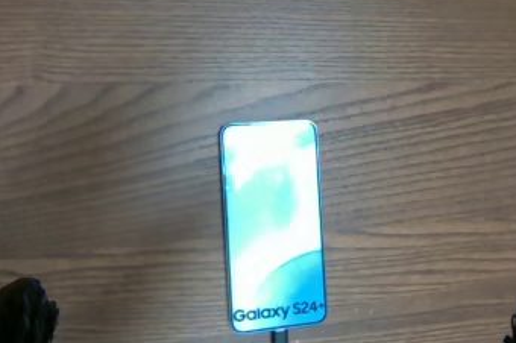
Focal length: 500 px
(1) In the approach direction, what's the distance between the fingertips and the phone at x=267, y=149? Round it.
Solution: 26 centimeters.
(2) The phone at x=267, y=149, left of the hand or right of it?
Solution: Left.
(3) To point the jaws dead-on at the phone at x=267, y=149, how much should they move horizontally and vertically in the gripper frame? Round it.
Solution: 2 centimeters left, 11 centimeters down.
